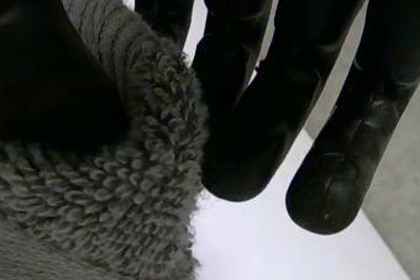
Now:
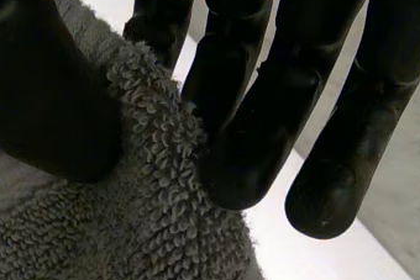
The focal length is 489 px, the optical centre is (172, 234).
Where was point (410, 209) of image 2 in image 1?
out of view
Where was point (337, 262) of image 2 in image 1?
out of view
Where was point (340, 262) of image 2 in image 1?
out of view
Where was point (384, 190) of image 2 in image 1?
out of view
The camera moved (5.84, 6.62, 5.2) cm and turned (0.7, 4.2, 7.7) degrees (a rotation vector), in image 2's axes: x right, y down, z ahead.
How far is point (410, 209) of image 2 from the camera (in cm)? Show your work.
In image 1: out of view, so can't triangulate
Depth by eye: about 54.4 cm
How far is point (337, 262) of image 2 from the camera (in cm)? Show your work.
In image 1: out of view, so can't triangulate
Depth by eye: about 45.7 cm
